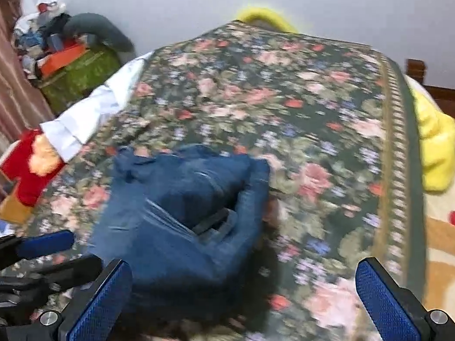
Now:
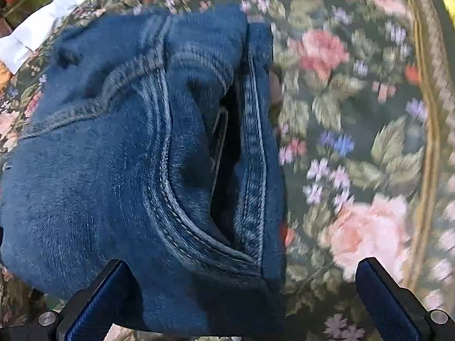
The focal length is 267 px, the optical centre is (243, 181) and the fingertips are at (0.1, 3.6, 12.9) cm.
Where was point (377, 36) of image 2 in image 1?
[353, 163]
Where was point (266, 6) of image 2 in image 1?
[275, 144]
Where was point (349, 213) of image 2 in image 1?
[322, 289]
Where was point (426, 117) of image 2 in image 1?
[378, 224]
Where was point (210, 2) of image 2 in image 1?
[236, 138]
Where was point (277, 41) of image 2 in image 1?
[279, 173]
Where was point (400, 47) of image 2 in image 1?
[370, 167]
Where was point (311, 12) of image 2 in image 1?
[306, 150]
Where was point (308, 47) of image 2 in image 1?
[304, 178]
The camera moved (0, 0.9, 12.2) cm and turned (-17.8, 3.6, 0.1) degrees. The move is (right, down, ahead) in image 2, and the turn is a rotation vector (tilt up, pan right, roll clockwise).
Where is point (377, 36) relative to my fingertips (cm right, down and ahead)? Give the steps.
Same point in image 1: (353, 163)
Lens distortion: too large to triangulate
Estimated depth ≈ 20.5 cm
Right of the camera ≈ 12.9 cm
Down from the camera ≈ -13.9 cm
Offset = (right, down, depth) - fingertips = (12.9, -13.9, 20.5) - (0.1, 3.6, 12.9) = (12.8, -17.5, 7.6) cm
Is that point where the fingertips would close? no
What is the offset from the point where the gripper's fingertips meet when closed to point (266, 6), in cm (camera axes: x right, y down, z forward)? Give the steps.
Same point in image 1: (275, 144)
Lens distortion: too large to triangulate
Estimated depth ≈ 22.5 cm
Right of the camera ≈ 2.3 cm
Down from the camera ≈ -17.5 cm
Offset = (right, down, depth) - fingertips = (2.3, -17.5, 22.5) - (0.1, 3.6, 12.9) = (2.2, -21.1, 9.6) cm
Is that point where the fingertips would close? no
